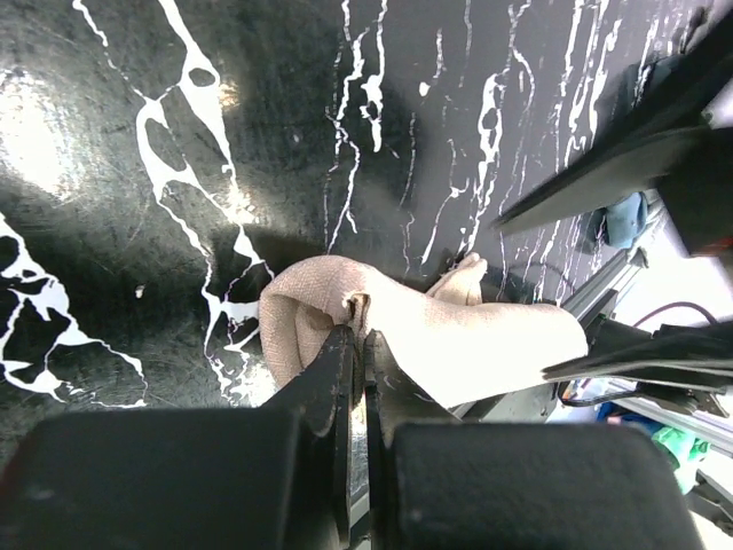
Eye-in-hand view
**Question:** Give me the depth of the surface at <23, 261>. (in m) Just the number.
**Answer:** 0.095

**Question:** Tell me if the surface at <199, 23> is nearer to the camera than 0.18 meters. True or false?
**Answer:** True

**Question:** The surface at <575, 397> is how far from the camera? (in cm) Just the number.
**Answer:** 56.0

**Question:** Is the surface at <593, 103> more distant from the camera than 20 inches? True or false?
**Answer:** False

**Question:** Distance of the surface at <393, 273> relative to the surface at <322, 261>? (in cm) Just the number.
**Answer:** 5.7

